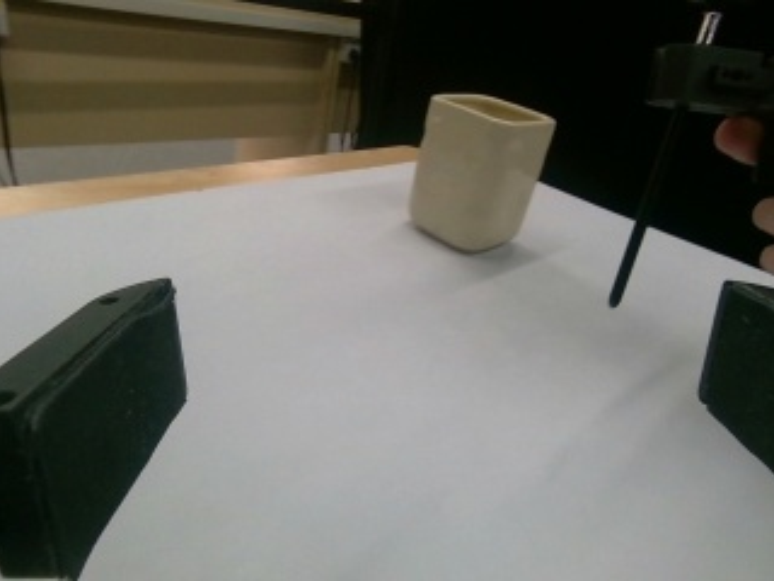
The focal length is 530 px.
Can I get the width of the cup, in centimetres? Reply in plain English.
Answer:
Best guess: 9.6 cm.
